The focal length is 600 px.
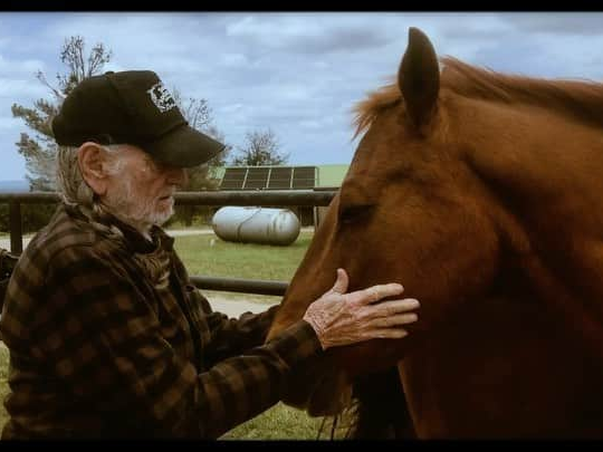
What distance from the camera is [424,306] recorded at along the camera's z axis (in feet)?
5.53

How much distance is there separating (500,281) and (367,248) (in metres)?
0.38

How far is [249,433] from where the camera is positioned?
3676 mm

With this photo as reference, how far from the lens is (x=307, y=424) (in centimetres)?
369

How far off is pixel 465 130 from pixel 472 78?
0.77 ft

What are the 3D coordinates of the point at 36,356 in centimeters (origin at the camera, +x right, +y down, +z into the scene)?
(-74, 36, 164)

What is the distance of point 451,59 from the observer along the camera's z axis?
188cm

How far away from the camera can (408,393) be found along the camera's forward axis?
82.0 inches

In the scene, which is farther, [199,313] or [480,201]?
[199,313]

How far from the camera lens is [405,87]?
164cm

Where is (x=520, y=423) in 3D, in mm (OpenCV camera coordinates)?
(644, 581, 1800)

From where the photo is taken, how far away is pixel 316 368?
5.89 feet

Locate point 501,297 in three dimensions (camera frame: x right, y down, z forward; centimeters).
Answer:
(57, 20, 175)

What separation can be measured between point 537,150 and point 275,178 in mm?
8153

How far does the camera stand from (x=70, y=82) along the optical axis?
9.57 m

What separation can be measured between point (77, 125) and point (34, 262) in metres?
0.42

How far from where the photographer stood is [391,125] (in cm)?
175

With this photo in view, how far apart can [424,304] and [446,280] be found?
89 mm

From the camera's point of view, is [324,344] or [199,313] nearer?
[324,344]

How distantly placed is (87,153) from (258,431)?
247 cm
